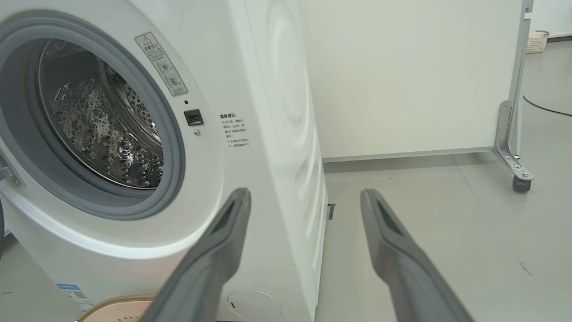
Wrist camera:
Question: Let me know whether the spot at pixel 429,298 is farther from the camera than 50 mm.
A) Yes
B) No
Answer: A

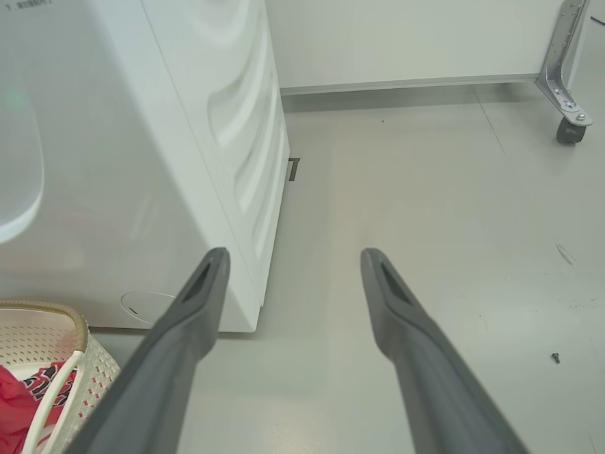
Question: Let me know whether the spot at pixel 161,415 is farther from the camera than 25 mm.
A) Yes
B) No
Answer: A

